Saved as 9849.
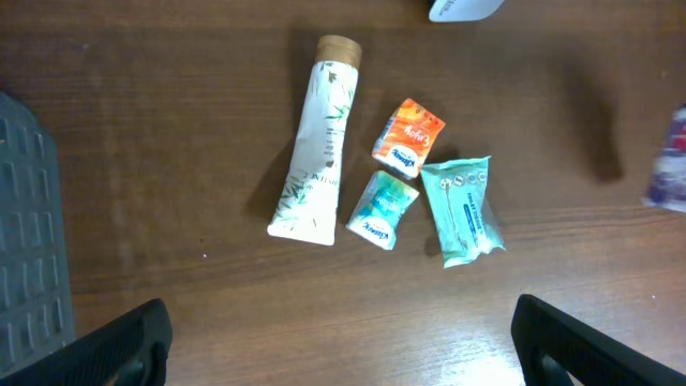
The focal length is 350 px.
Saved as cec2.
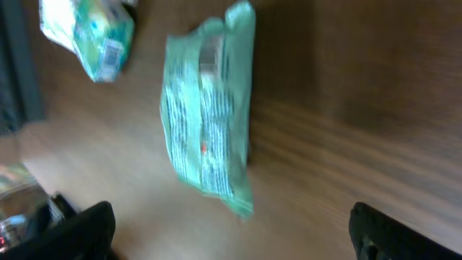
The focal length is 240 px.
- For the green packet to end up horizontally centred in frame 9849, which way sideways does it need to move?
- left
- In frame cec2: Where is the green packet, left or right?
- left
